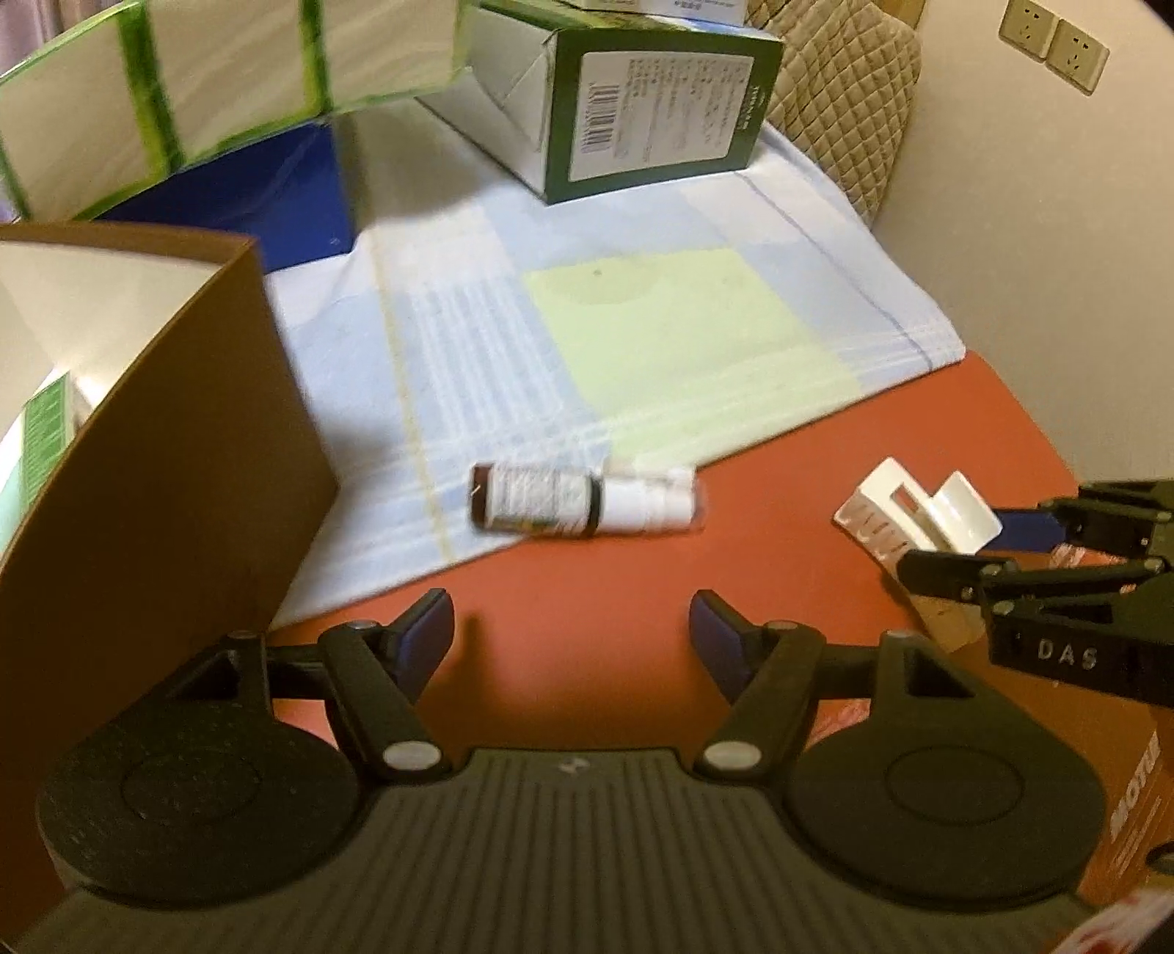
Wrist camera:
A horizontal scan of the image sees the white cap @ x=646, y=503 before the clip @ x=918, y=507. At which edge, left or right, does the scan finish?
right
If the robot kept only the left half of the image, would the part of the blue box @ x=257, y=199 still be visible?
yes
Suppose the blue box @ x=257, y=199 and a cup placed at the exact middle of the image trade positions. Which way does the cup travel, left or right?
left
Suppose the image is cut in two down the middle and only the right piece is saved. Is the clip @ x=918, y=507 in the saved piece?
yes
